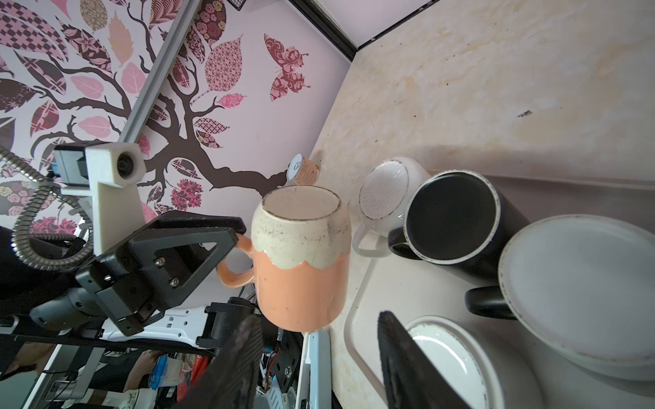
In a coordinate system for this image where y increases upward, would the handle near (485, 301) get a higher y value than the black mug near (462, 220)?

No.

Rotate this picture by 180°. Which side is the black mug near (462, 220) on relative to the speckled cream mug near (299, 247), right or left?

Left.

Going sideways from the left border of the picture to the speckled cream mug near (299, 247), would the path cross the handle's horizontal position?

No.

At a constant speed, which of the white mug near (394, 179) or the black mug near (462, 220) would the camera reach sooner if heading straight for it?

The black mug.

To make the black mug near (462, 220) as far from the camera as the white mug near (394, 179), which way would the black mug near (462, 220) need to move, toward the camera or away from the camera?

Away from the camera.

